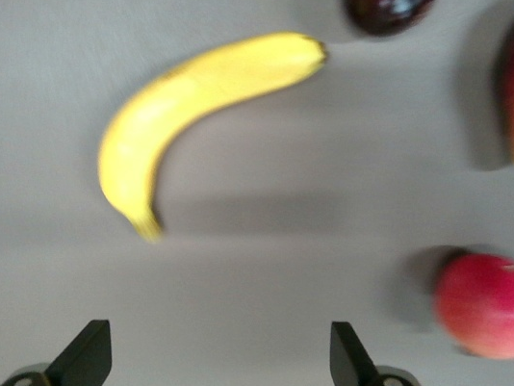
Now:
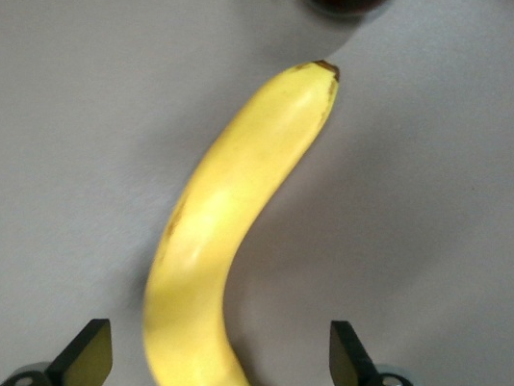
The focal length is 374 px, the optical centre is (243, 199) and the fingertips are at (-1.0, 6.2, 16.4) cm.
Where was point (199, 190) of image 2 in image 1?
[199, 66]
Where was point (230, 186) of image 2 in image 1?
[220, 77]
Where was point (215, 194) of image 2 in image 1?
[207, 75]
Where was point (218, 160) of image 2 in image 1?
[222, 56]
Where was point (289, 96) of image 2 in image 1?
[287, 50]
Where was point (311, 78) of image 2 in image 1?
[307, 49]
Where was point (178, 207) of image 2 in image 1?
[180, 67]
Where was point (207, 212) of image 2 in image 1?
[197, 82]
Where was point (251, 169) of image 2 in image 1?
[238, 76]
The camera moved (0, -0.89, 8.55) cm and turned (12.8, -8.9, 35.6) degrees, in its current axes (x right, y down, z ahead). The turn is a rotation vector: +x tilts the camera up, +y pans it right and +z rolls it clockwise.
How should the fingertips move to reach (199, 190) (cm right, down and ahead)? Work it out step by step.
Match in image 1: (199, 66)
Lens distortion: small, but the point shifts too little to triangulate reliably
Estimated depth ~ 16.4 cm
Right of the camera = (x - centre x) * depth / focal length = (199 - 243) * 16.4 / 374 = -1.9 cm
Down from the camera = (y - centre y) * depth / focal length = (190 - 199) * 16.4 / 374 = -0.4 cm
From the fingertips = (right, down, depth) - fingertips = (-1.9, -0.4, 16.4) - (-1.0, 6.2, 16.4) = (-0.9, -6.6, 0.0) cm
Between the fingers? no
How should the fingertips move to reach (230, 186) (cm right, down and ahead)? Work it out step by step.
Match in image 1: (220, 77)
Lens distortion: small
With the camera's turn undone = (220, 77) rotated by (-12.8, 8.9, -35.6) degrees = (236, 177)
Disparity in y = 177 - 186 = -9 px, too small to triangulate
Estimated depth ~ 16.3 cm
Right of the camera = (x - centre x) * depth / focal length = (230 - 243) * 16.3 / 374 = -0.6 cm
Down from the camera = (y - centre y) * depth / focal length = (186 - 199) * 16.3 / 374 = -0.6 cm
From the fingertips = (right, down, depth) - fingertips = (-0.6, -0.6, 16.3) - (-1.0, 6.2, 16.4) = (0.4, -6.8, -0.1) cm
Between the fingers? no
